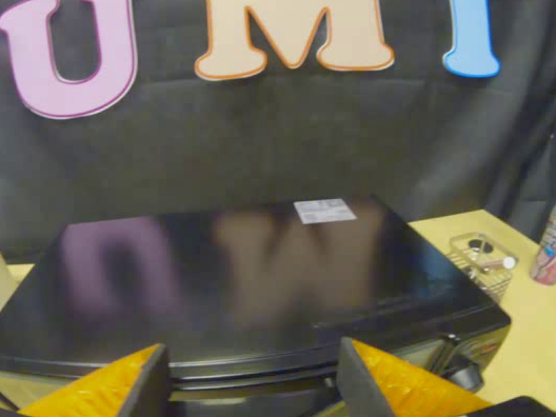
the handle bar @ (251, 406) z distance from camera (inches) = 5
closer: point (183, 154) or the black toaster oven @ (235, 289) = black toaster oven @ (235, 289)
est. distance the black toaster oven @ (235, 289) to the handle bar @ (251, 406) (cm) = 8
